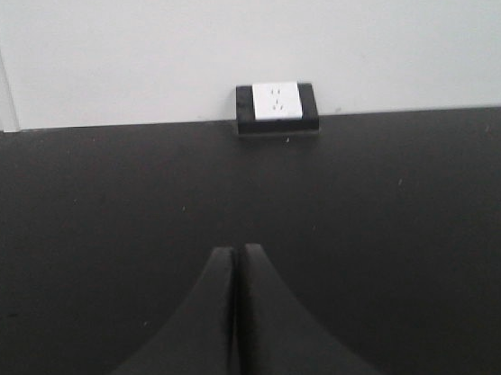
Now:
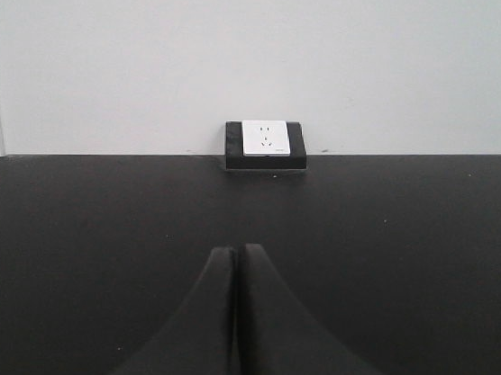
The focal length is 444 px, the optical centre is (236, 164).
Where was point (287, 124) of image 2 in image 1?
[299, 85]
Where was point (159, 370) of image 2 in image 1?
on the gripper
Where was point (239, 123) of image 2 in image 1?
[249, 87]
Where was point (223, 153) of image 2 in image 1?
[234, 118]
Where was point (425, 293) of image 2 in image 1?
[439, 259]
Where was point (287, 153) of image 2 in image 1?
[299, 116]
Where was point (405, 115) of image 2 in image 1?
[420, 68]
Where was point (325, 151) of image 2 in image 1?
[338, 110]
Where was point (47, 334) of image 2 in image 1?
[75, 313]
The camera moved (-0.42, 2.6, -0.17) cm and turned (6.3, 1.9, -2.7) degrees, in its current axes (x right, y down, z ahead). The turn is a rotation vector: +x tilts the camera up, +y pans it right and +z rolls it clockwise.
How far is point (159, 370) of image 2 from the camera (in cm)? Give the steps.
In image 1: it moves with the camera, so can't triangulate
Estimated depth ≈ 6.4 cm
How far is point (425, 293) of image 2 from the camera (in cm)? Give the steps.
In image 1: (439, 259)
Lens distortion: small
Without the rotation = (439, 259) rotated by (-6.3, -1.9, 2.7) degrees = (422, 319)
Disparity in y = 319 - 293 = 26 px
Pixels from centre = 319 - 164 = 155 px
Depth = (focal length × move down - pixels from centre × move ahead) / disparity = (444 × 2.6 - 155 × (-0.17)) / 26 = (1154.4 - (-26.35)) / 26 = 1180.75 / 26 = 45.4 cm
